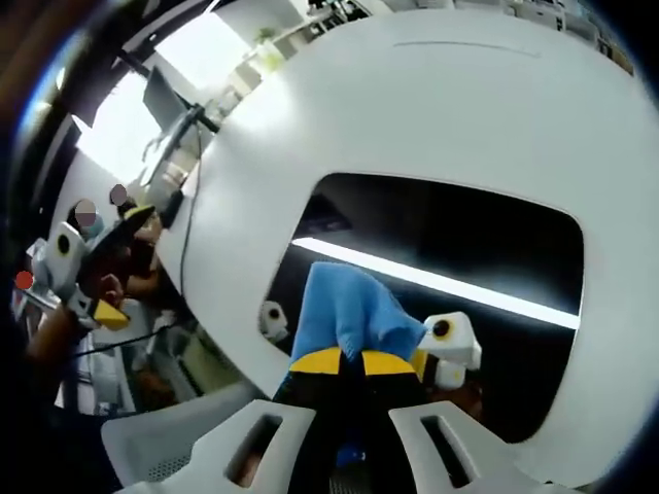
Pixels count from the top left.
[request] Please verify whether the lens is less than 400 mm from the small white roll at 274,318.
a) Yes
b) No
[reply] a)
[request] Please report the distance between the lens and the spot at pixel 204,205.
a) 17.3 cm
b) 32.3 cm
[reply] b)
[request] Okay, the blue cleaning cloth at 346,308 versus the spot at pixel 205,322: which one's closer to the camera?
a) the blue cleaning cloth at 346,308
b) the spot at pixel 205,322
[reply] a)
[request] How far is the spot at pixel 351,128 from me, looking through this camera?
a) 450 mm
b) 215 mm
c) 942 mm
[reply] b)
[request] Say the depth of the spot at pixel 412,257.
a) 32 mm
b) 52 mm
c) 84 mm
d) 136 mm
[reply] d)
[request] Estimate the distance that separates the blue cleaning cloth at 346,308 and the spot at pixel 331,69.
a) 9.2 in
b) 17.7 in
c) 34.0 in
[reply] b)
